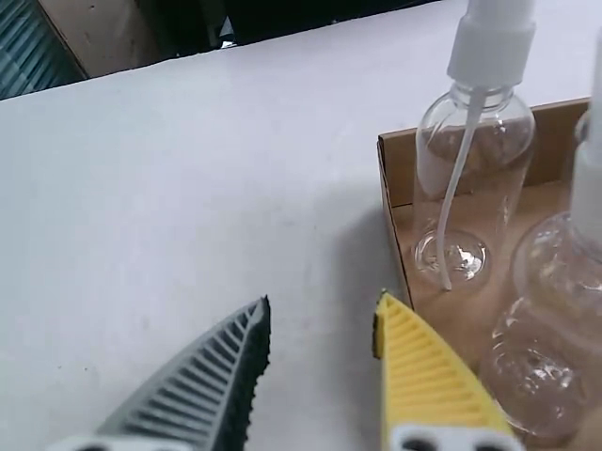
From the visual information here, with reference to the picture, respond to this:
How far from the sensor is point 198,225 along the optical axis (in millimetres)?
353

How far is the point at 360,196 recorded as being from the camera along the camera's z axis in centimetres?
33.8

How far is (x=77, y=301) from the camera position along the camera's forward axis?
32.8cm

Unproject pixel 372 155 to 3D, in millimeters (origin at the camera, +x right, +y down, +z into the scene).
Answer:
(61, -62, 366)

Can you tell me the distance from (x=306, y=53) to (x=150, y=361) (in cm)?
38.0

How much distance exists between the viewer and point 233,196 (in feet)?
1.204

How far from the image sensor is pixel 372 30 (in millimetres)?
502

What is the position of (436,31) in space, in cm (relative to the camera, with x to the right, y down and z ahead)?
(15.0, -21.7, 47.0)

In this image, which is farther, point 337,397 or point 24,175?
point 24,175

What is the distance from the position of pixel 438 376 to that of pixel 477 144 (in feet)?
0.402

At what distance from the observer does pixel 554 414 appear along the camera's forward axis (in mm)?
206

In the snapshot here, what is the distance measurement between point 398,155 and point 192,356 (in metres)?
0.219

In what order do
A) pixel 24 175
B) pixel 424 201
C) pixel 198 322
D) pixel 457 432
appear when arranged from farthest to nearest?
pixel 24 175
pixel 198 322
pixel 424 201
pixel 457 432

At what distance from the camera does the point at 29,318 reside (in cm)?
32.7

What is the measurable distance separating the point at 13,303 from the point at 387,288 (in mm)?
294

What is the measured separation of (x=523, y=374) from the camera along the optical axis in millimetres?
220

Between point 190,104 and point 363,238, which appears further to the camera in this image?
point 190,104

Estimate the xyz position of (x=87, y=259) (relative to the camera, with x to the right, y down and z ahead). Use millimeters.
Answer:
(-177, 27, 355)

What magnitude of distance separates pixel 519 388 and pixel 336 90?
322 mm

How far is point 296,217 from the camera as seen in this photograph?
33.7 centimetres

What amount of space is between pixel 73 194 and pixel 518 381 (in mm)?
403

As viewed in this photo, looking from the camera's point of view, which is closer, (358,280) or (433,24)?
(358,280)

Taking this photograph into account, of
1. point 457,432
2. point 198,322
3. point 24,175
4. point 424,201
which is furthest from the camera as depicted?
point 24,175
